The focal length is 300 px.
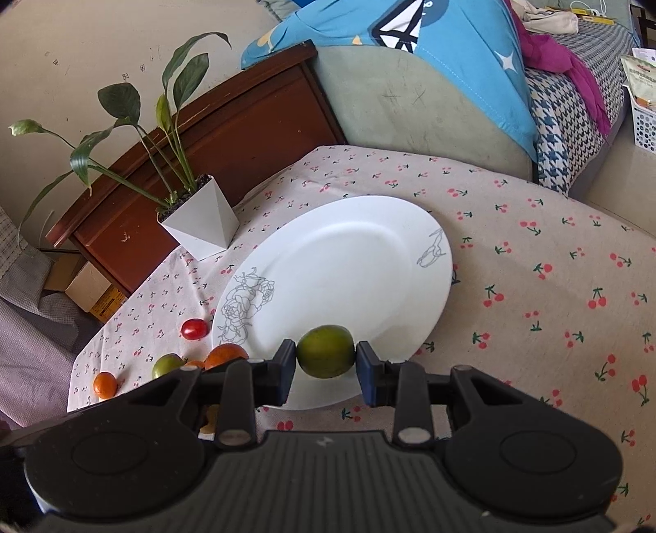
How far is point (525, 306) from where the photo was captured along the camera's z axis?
15.9cm

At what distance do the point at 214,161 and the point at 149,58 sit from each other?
49.7cm

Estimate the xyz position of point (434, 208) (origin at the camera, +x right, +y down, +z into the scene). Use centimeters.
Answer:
(9.6, -5.8, 24.8)

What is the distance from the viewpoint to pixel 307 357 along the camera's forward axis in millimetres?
138

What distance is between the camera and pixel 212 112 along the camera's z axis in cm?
36.5

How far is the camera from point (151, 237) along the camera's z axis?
40.5cm

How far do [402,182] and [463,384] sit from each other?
26.1 cm

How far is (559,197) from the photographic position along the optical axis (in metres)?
0.191

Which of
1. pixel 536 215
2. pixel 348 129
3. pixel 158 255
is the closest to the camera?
pixel 536 215

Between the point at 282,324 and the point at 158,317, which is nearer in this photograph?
the point at 282,324

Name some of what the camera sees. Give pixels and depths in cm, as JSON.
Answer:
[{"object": "green fruit", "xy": [325, 351], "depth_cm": 13.7}]

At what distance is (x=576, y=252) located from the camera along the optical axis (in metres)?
0.159

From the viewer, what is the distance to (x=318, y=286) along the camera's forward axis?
0.246 meters

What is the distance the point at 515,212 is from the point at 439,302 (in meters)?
0.111

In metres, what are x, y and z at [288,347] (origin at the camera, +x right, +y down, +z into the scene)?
(-0.015, 0.031, 0.128)

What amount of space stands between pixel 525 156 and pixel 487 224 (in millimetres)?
141

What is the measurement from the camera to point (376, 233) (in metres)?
0.255

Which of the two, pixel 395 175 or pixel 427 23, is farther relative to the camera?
pixel 395 175
